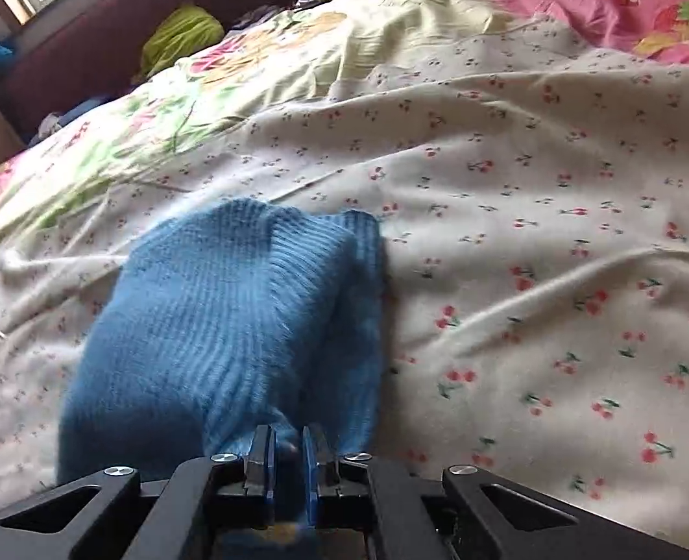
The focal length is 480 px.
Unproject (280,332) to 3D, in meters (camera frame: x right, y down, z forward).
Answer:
(-0.029, 0.024, 0.215)

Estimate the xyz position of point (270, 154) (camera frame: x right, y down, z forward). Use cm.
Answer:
(-7.1, -12.4, 46.4)

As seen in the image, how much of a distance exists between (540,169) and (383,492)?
11.31 inches

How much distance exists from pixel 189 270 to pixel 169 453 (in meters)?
0.12

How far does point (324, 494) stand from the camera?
0.284ft

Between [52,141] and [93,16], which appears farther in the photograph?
[93,16]

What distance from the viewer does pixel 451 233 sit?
0.28 m

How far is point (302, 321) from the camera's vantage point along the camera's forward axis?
0.22 meters

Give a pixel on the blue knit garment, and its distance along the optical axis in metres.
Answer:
[219, 325], 0.233 metres

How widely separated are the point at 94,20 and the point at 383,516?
2218 mm

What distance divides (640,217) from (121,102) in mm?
1047

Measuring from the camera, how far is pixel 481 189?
0.31m

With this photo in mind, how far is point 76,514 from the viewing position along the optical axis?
0.06 m

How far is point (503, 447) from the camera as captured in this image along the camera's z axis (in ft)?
0.62

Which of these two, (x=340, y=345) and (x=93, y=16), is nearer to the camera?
(x=340, y=345)

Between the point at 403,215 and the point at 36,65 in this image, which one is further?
the point at 36,65

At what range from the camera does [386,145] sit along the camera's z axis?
15.37 inches

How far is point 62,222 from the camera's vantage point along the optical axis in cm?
54.1
